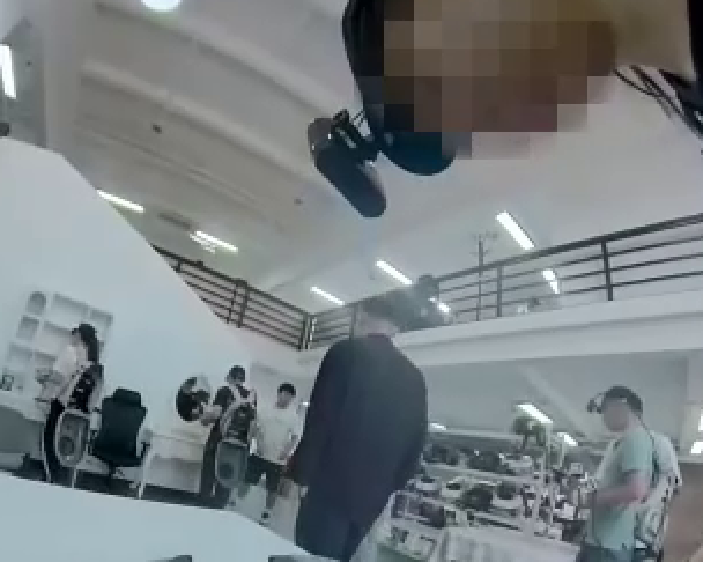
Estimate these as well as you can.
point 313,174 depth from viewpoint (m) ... 5.9
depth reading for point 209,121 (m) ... 5.0
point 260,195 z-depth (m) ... 6.1
